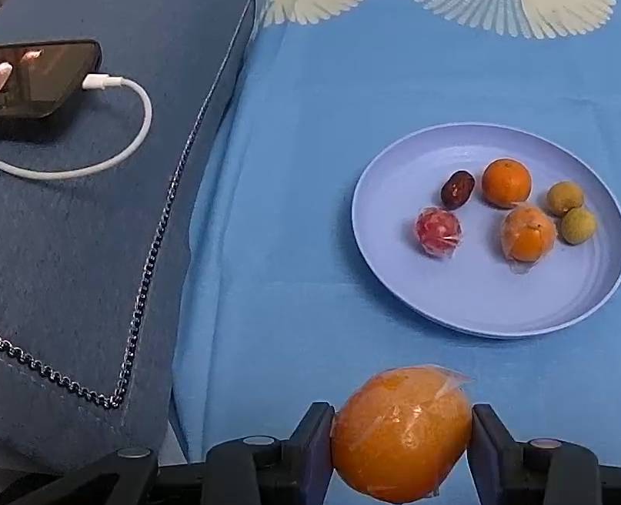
Where along the depth axis is pixel column 420, row 41, counting from the camera?
572 mm
Looking at this photo, what's the depth of pixel column 475, row 370?
341 mm
Camera-to-pixel column 615, row 41 range?
554 mm
How far away does pixel column 486, row 279 sit from the point where this was shot?
380 mm
How far does the camera sit from pixel column 34, row 339?
250 mm
How far does the camera sit from pixel column 131, row 326?
321 mm
Range to pixel column 33, row 122?
278 mm
